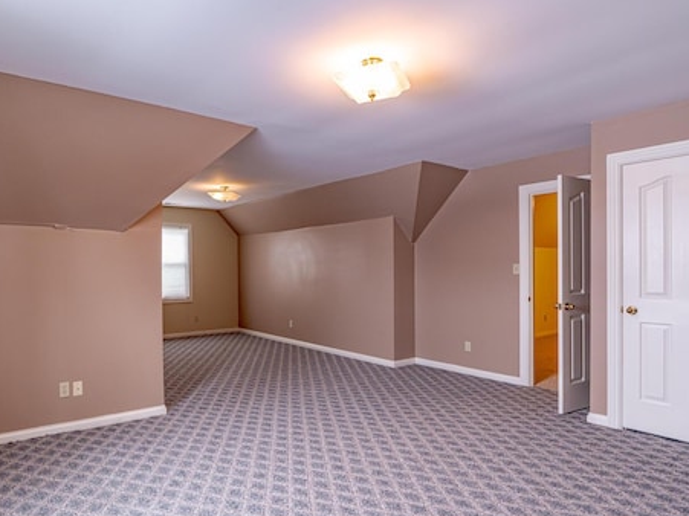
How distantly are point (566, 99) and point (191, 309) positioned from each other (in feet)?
22.5

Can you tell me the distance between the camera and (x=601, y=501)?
8.73 ft

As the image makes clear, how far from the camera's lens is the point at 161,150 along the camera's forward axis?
11.0 ft

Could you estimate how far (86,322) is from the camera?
360 cm

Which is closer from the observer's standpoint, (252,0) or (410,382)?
(252,0)

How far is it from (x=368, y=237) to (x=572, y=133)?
2.89 meters

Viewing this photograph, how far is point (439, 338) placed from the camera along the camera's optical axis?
6124 millimetres

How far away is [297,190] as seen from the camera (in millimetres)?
6518

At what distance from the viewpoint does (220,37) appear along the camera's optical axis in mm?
2252

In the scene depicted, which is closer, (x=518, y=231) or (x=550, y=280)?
(x=518, y=231)

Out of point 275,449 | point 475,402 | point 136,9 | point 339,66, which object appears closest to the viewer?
point 136,9

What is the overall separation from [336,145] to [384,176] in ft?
4.38

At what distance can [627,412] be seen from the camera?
3.86m

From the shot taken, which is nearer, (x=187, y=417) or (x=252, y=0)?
(x=252, y=0)

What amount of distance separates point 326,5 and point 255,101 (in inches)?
45.8

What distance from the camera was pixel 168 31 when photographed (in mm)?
2157

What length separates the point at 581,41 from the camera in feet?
8.50

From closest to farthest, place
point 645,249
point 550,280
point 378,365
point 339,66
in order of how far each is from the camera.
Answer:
point 339,66
point 645,249
point 378,365
point 550,280

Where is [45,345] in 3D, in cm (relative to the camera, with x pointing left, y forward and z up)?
(234, 340, -68)

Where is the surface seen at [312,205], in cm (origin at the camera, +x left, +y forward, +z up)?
(49, 685, 75)

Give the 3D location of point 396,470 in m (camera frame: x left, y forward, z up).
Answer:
(-0.31, 2.94, -1.32)

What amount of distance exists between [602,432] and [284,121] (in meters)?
3.35

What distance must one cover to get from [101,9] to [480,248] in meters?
4.66
